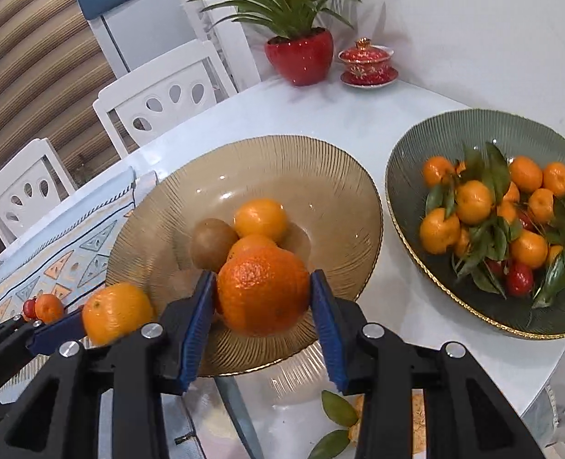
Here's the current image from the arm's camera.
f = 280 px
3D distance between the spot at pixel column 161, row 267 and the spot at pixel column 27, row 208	0.719 metres
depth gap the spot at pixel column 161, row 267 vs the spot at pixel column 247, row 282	0.200 metres
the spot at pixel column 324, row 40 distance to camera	0.488 metres
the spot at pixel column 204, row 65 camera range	0.653 metres
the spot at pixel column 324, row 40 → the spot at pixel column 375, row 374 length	0.604 metres
